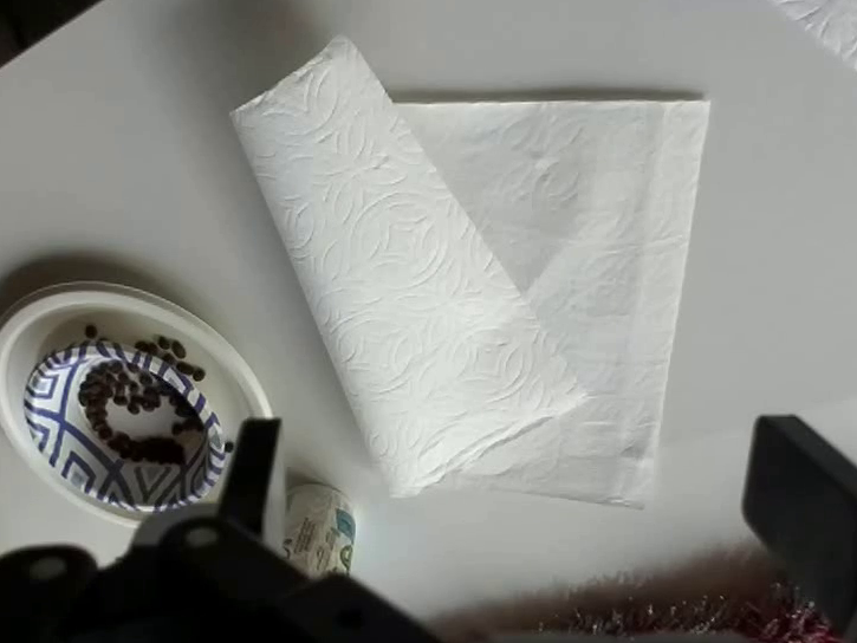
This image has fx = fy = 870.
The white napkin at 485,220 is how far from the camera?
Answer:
Approx. 51 centimetres
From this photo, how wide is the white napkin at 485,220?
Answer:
Approx. 23 centimetres
